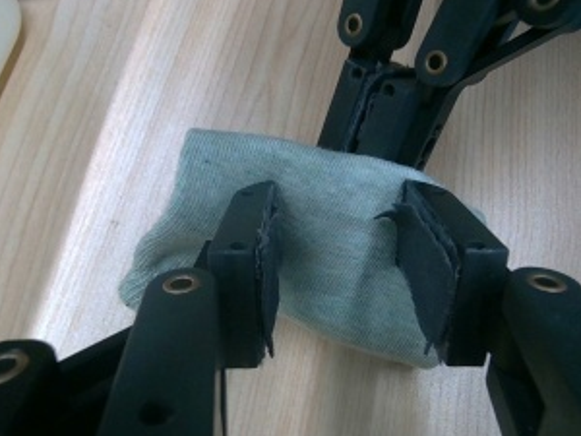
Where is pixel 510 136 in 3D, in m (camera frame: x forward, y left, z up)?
(0.140, -0.075, 0.028)

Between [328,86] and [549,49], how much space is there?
82mm

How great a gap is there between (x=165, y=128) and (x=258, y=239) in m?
0.094

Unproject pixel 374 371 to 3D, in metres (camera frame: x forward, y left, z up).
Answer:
(0.121, -0.025, -0.045)

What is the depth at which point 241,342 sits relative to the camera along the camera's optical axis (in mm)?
72

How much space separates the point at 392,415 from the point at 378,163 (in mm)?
73

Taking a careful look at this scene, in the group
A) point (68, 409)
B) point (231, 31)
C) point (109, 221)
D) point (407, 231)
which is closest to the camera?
point (68, 409)

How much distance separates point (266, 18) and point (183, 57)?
35mm

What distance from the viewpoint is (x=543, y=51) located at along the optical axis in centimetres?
14.9

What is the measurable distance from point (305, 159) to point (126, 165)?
8.4 cm

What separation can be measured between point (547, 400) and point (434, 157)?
10.0 cm

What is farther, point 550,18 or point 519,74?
point 519,74

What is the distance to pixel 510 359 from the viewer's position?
6.6 centimetres

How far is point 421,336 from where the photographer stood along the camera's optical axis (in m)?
0.093

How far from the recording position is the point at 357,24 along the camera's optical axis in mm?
101

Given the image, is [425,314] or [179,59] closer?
[425,314]

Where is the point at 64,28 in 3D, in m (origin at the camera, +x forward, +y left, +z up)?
(0.170, 0.089, 0.075)

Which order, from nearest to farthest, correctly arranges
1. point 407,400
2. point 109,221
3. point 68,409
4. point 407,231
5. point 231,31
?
point 68,409, point 407,231, point 407,400, point 109,221, point 231,31

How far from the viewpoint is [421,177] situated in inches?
3.60

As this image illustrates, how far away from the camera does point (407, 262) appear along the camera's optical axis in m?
0.087

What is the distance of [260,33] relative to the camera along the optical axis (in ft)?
0.529

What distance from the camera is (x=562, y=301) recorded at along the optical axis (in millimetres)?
60

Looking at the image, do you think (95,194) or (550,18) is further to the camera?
(95,194)
